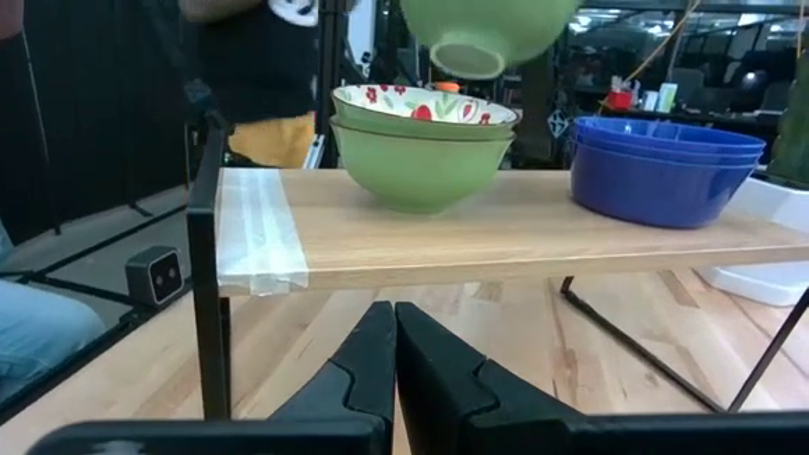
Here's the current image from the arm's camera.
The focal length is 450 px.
The real-world width of the blue bowl at (671,166) is close to 0.045 meters.
The camera's distance to the blue bowl at (671,166) comes out to 0.285 meters.
